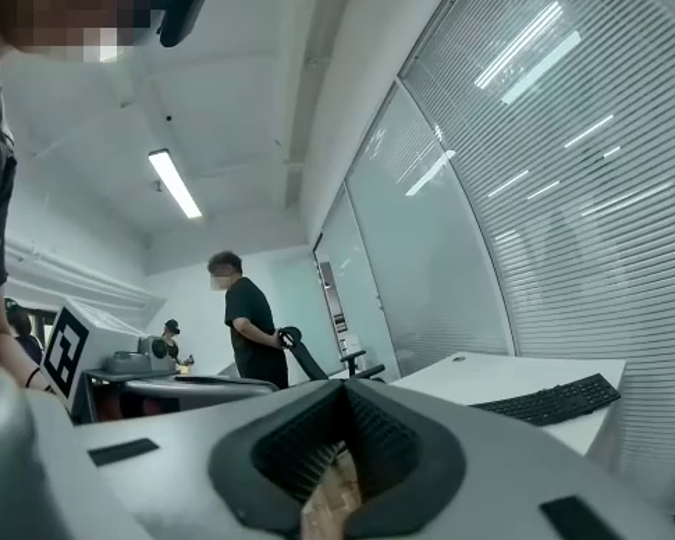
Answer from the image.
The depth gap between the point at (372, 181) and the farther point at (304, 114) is 2.0 feet.
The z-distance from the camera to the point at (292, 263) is 12.0 feet.
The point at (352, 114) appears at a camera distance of 4.8 feet.
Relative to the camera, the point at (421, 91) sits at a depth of 2.7 feet.
